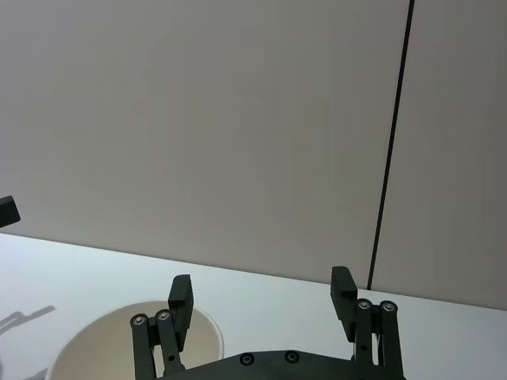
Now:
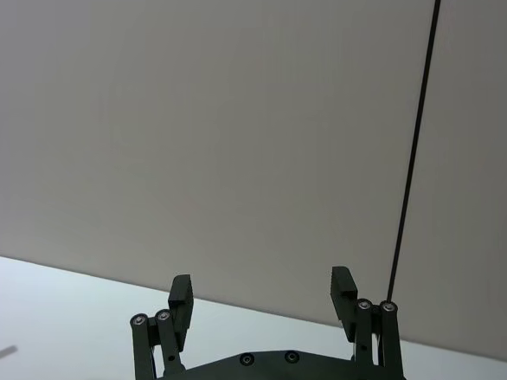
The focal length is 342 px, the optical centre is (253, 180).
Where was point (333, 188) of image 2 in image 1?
[326, 162]
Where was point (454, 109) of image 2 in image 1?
[424, 94]
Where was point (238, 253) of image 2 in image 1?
[243, 223]
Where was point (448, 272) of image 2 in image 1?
[422, 231]
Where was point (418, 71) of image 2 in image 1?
[395, 63]
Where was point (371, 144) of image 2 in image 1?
[358, 124]
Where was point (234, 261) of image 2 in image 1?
[239, 231]
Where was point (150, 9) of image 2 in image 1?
[168, 9]
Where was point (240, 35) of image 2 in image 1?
[247, 32]
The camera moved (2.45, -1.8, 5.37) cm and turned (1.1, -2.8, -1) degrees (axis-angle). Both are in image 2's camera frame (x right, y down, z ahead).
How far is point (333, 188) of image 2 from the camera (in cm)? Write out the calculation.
Match in image 1: (326, 162)
Lens distortion: small
Corrected for the turn = (326, 162) rotated by (-1.1, 2.8, 1) degrees = (344, 170)
Shift in y = 170 − 188 = -18 px
Pixels from centre = 170 − 180 = -10 px
Depth = (focal length × move down − pixels from centre × move ahead) / shift = (342 × (-1.8) − (-10) × 5.37) / (-18) = (-615.6 − (-53.7)) / (-18) = -561.9 / (-18) = 31.2 cm
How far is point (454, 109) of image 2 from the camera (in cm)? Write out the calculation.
Match in image 1: (424, 94)
Lens distortion: small
Corrected for the turn = (424, 94) rotated by (-1.1, 2.8, 1) degrees = (446, 102)
Shift in x = 446 − 454 = -8 px, too small to triangulate
Depth by eye ≈ 25.8 cm
